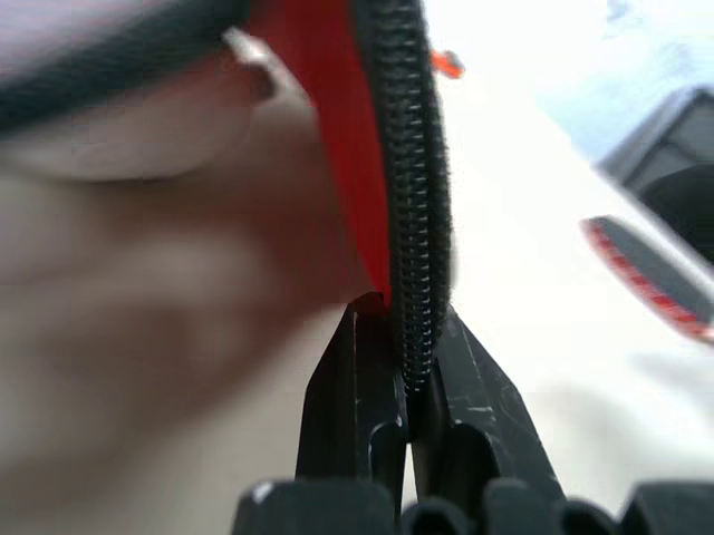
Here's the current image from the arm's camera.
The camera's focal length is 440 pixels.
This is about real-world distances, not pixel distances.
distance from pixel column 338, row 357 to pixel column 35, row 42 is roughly 3.0 in
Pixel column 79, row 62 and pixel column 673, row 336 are 17.2 in apart.
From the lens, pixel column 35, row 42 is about 3.0 in away.
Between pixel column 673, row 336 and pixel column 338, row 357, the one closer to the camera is pixel column 338, row 357.
